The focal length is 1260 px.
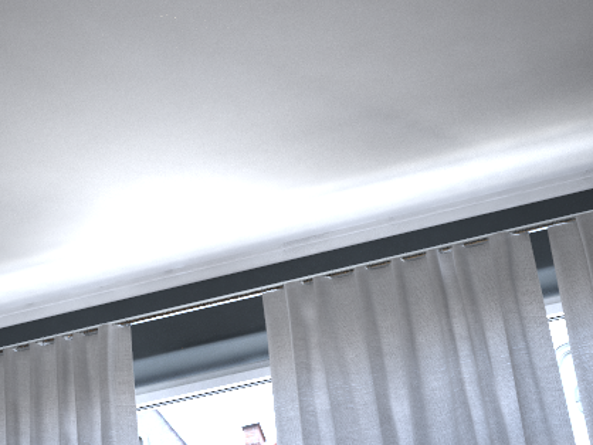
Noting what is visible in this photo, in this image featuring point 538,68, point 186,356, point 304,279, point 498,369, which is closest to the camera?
point 538,68

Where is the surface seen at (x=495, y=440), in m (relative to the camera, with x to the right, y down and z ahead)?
(0.55, 0.60, 3.44)

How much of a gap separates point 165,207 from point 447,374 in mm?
983

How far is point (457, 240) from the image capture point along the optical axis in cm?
396

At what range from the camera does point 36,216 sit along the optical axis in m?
3.77

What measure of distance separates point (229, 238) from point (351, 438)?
823 mm

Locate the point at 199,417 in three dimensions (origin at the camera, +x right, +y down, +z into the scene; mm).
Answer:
(-324, 653, 4227)

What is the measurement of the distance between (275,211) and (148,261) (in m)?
0.50

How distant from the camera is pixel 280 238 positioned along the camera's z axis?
4.09 meters

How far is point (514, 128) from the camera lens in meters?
3.61

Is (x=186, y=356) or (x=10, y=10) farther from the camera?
(x=186, y=356)

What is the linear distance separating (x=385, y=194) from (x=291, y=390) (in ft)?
2.20

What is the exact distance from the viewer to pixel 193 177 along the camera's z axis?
367 centimetres

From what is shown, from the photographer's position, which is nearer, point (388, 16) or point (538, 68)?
point (388, 16)

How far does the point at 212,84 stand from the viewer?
3.24m

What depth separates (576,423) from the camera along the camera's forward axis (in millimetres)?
3836

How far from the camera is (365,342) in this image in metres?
3.73

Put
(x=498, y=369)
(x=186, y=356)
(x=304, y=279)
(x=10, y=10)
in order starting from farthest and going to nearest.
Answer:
(x=186, y=356) > (x=304, y=279) > (x=498, y=369) > (x=10, y=10)

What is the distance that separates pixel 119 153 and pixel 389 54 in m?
0.82

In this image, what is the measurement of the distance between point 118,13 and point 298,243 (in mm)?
1365

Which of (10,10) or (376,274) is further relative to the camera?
(376,274)

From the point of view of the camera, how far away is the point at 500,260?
144 inches

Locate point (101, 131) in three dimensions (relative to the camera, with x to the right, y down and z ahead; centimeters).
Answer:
(-52, -24, 338)
